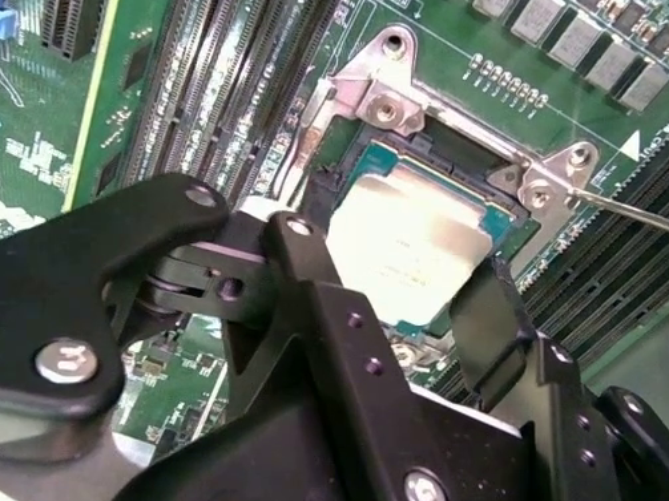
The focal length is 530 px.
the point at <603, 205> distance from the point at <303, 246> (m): 0.073
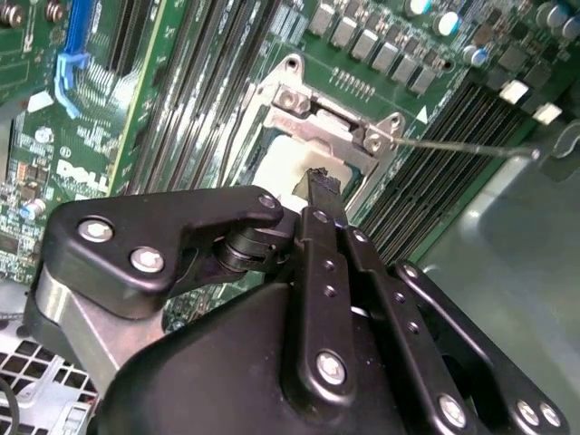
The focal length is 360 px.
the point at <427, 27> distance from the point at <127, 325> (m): 0.159
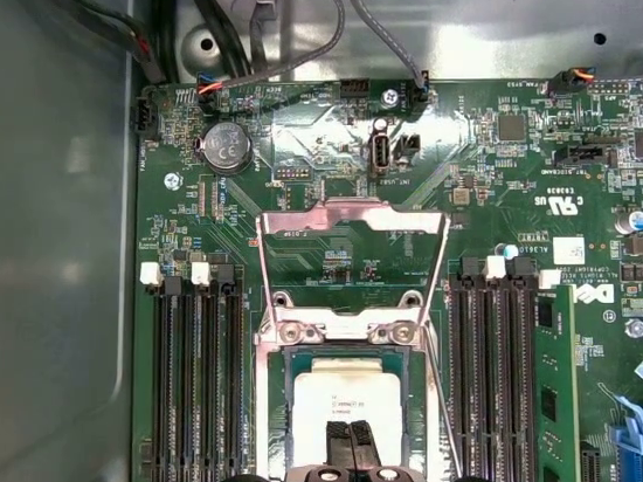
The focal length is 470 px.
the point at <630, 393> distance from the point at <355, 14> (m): 0.206
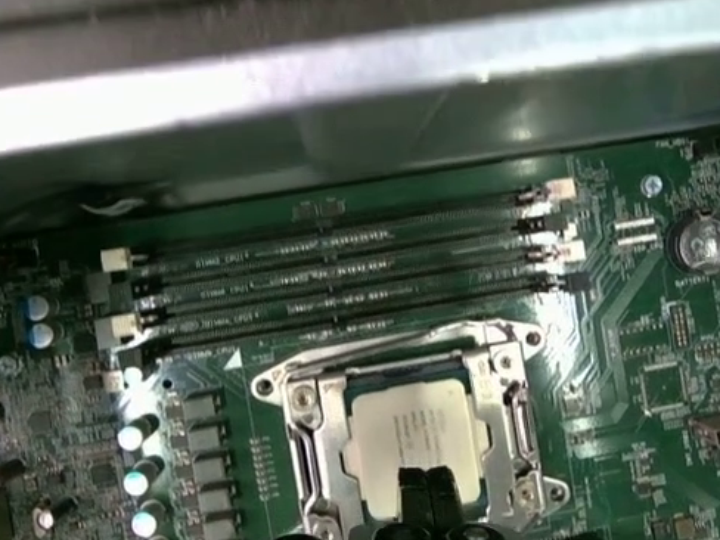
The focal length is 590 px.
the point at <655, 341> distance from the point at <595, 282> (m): 0.031
